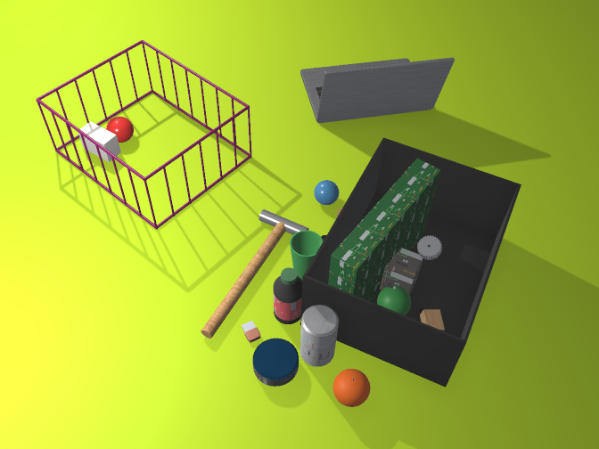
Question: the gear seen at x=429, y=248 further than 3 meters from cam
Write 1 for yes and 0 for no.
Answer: 0

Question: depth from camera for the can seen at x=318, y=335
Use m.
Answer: Roughly 1.11 meters.

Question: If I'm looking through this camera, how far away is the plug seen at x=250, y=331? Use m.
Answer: Roughly 1.23 meters.

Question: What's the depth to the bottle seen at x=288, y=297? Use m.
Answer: Roughly 1.19 meters.

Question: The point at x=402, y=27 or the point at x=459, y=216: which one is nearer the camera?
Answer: The point at x=459, y=216.

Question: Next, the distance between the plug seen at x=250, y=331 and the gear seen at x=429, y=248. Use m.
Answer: Roughly 0.39 meters.

